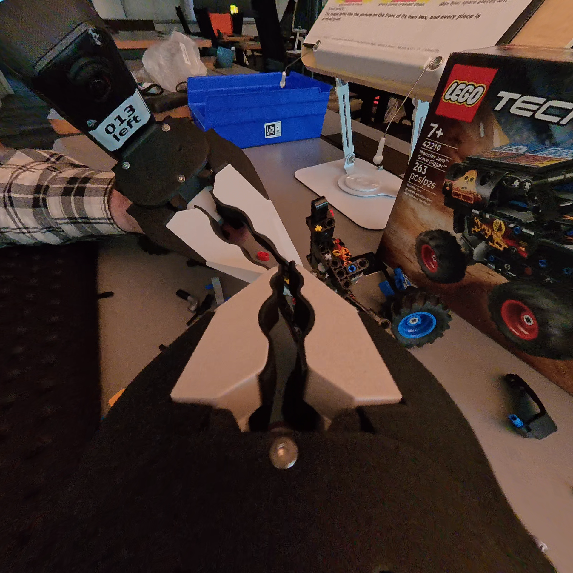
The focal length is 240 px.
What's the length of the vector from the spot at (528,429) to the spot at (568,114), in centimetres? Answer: 20.1 cm
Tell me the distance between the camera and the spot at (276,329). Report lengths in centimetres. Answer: 23.8 cm
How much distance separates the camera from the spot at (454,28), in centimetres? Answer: 23.6 cm
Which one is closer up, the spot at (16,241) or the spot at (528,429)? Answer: the spot at (528,429)
